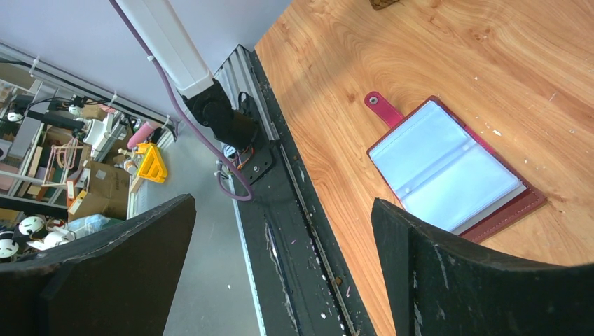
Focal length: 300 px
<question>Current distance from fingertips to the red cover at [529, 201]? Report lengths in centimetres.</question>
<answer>23.2 centimetres</answer>
